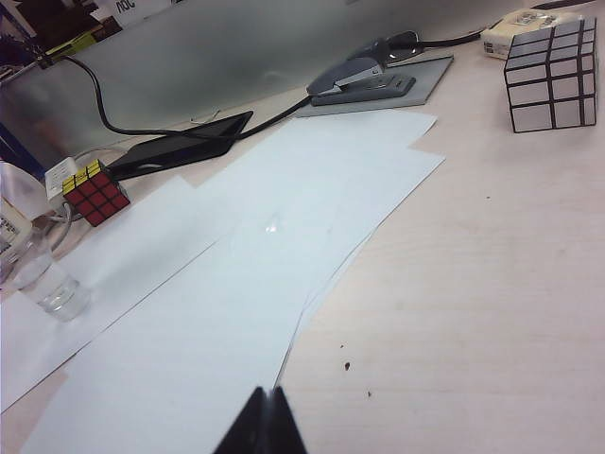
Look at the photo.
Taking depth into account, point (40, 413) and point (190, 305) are 147 millimeters apart.
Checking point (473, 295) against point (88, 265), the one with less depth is point (473, 295).
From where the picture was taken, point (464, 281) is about 271 millimeters away.
